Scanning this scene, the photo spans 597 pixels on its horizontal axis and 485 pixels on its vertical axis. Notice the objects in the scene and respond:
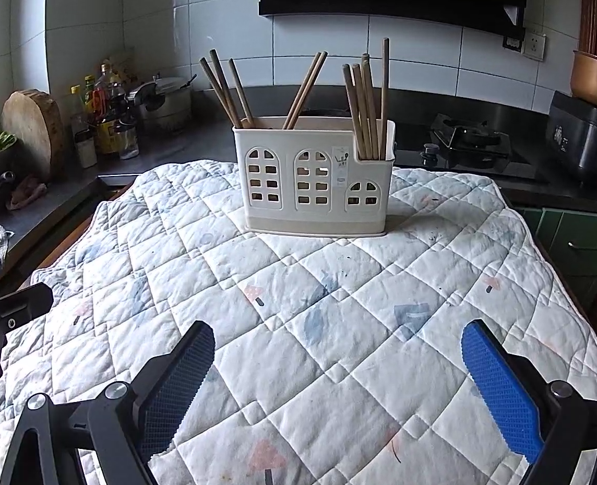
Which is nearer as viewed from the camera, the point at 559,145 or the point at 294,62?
the point at 559,145

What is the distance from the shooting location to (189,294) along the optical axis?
0.34m

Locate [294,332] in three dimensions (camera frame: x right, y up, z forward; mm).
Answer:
(-5, -84, 294)

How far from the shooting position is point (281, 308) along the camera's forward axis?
32.0 centimetres

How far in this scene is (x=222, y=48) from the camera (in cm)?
100.5

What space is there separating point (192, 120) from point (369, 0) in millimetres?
773

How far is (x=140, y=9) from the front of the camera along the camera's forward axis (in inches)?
36.42

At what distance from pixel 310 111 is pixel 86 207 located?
0.71 meters

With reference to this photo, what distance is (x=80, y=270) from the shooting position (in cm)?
38.5

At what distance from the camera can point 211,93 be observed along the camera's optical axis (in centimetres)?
108.2

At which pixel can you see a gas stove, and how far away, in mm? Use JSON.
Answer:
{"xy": [467, 138], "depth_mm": 769}

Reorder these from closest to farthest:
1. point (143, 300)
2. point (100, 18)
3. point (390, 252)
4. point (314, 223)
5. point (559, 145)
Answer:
point (143, 300)
point (390, 252)
point (314, 223)
point (559, 145)
point (100, 18)

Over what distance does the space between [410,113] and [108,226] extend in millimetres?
990

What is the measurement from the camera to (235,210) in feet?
1.61

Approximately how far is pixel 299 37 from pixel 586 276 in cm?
122.9

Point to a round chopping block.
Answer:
(34, 125)

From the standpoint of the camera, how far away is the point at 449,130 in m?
0.80

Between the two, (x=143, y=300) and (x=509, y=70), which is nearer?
(x=143, y=300)

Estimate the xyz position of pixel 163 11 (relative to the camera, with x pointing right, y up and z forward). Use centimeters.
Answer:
(-55.7, 88.2, 93.0)
